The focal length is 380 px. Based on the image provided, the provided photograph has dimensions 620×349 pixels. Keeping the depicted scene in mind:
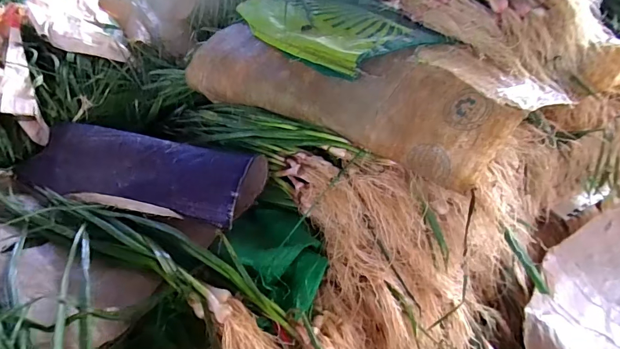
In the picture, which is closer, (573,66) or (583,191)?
(573,66)

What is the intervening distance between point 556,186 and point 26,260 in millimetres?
896

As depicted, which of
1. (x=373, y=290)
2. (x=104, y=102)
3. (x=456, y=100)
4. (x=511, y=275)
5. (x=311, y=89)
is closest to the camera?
(x=456, y=100)

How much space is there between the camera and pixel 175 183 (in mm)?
540

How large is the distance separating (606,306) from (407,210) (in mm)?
624

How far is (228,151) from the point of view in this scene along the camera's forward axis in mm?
583

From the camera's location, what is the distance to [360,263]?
493mm

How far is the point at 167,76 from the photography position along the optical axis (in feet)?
2.678

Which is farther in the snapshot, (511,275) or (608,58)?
(511,275)

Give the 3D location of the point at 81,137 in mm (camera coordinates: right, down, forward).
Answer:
(-426, -69, 709)

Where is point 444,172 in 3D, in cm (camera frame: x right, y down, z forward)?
(15.3, -0.2, 43.5)

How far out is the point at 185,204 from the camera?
524mm

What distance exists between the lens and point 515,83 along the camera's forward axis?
45.5cm

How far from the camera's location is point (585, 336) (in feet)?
2.269

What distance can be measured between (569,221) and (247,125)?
67.8 cm

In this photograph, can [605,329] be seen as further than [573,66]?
Yes

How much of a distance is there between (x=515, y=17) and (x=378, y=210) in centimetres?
31.9

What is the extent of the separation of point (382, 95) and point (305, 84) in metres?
0.122

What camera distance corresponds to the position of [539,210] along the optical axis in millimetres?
782

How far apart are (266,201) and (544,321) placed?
534 millimetres

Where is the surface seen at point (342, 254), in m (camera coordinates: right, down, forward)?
(0.043, 0.106, 0.501)

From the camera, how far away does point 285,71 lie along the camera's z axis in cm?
58.4

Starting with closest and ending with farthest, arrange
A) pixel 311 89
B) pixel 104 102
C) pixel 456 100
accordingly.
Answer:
pixel 456 100 → pixel 311 89 → pixel 104 102
